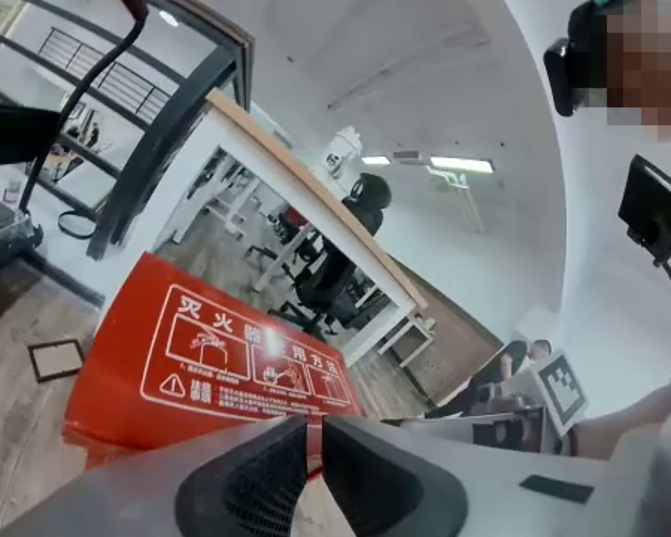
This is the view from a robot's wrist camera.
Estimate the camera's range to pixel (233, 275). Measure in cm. 163.9 cm, roughly.
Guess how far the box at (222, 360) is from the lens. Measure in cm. 18.1 cm from the camera.
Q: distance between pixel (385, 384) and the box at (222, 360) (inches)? It comes to 97.6 in.
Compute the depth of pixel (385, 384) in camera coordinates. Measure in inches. 89.0 in or so.
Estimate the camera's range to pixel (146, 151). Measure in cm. I'd estimate 54.7 cm.
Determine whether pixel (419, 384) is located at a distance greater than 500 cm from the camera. No
